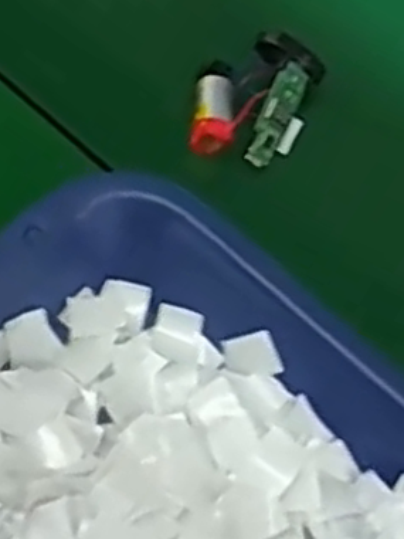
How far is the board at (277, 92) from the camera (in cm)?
38.2
